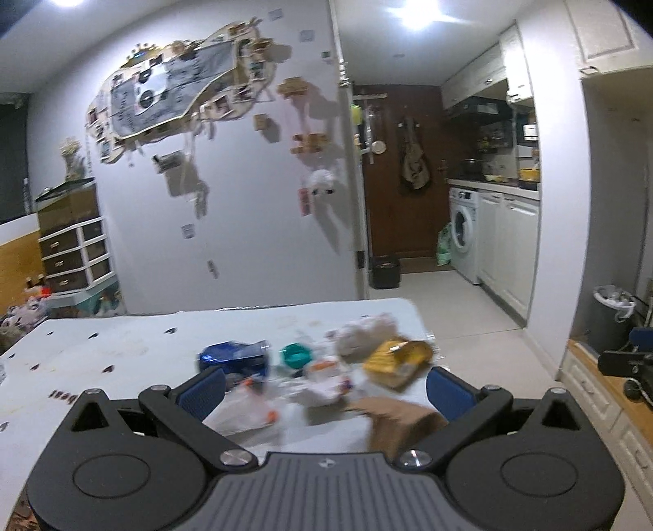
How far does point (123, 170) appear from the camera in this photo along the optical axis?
104.1 cm

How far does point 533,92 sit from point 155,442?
1937 millimetres

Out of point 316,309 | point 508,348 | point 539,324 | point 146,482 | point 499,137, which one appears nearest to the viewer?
point 146,482

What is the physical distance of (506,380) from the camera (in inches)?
53.08

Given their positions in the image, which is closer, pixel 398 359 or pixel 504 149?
pixel 398 359

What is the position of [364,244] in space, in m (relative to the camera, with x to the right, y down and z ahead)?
(0.156, -0.220, 1.217)

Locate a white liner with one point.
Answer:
[605,300]

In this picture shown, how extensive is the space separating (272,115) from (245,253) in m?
0.546

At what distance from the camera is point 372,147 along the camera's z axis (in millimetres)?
2796

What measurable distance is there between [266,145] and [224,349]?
2.828 feet

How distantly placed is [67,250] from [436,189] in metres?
3.173

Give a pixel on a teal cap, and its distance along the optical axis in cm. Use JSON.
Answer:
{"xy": [295, 355], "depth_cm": 47.2}

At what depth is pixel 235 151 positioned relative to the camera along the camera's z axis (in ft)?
3.321

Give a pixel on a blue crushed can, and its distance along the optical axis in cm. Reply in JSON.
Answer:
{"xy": [234, 358], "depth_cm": 39.7}

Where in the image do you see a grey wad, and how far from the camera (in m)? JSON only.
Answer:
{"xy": [363, 333], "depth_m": 0.453}

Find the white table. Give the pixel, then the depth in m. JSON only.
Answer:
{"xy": [102, 339], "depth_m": 0.595}

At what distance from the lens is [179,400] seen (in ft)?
0.314

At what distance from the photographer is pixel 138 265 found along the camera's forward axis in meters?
1.214

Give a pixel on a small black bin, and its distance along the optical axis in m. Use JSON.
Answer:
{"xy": [385, 271], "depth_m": 2.595}

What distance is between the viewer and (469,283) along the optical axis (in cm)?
255.0

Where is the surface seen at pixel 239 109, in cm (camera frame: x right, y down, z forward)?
(-32.1, -70.0, 94.4)

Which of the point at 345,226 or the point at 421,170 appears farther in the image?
the point at 421,170

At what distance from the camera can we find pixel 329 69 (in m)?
0.874
